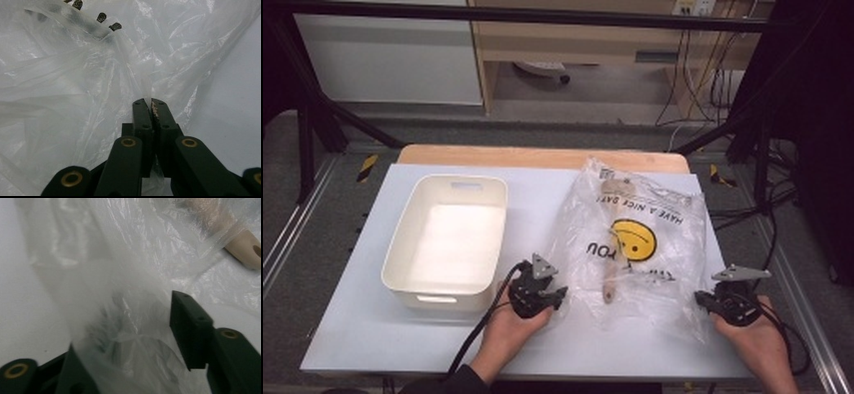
[request] Given the spot at pixel [31, 348] and the utensil at [246, 249], return the one farther from the camera.
[reply] The utensil at [246, 249]
[request] Estimate the camera's range to the spot at pixel [113, 377]. Give it in millimetres.
[reply] 79 millimetres
[request] Judging by depth only, is the spot at pixel [52, 347] nearer to the viewer than the spot at pixel [200, 324]?
[reply] No
[request] Please give distance of the spot at pixel [200, 324] from the utensil at [246, 249]. Give it in millimetres.
[reply] 108 millimetres
[request] Of the two, the spot at pixel [4, 320] and the spot at pixel [8, 212], which is closest to the camera?
[reply] The spot at pixel [4, 320]
[request] Find the distance between the spot at pixel [259, 304] and the camera. Give it in millimetres.
[reply] 130 millimetres
